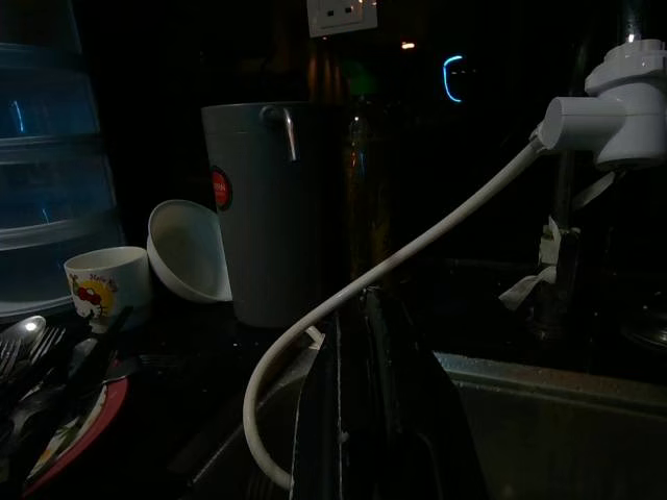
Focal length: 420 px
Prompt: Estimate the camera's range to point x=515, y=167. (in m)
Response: 0.274 m

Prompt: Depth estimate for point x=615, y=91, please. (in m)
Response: 0.210 m

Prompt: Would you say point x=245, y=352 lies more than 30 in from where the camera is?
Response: No

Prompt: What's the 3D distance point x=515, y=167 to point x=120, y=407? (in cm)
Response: 32.5 cm

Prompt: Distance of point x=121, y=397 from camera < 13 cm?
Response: No

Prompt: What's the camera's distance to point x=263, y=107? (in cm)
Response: 37.8 cm

